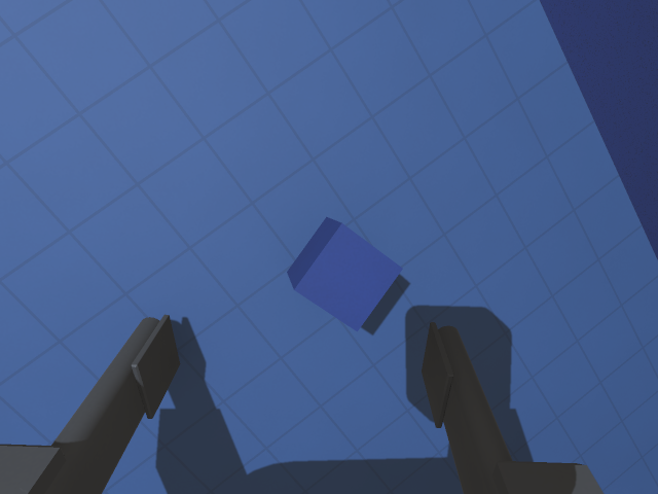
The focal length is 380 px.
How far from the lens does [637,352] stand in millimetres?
164

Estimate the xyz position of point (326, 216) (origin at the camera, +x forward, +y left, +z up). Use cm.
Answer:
(12.8, 0.1, 1.0)

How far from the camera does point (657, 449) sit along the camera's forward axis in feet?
0.575

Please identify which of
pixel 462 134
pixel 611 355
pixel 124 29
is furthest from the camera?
pixel 611 355

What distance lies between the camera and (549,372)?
15.6cm

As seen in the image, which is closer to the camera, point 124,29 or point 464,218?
point 124,29

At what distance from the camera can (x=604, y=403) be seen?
16.5 centimetres

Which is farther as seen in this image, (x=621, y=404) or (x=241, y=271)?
(x=621, y=404)

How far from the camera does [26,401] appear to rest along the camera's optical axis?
0.388 ft

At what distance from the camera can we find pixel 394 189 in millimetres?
131

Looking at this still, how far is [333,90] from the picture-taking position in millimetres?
122

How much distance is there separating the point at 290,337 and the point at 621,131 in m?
1.059

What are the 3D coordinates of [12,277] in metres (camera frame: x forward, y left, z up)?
(0.112, 0.094, -0.009)

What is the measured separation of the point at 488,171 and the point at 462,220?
0.020 m

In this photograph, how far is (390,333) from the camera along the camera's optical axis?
13.9 cm

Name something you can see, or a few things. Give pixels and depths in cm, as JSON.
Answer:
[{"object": "cube", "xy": [342, 273], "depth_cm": 10.8}]

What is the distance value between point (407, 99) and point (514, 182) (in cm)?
5.1

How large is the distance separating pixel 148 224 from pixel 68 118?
0.120ft
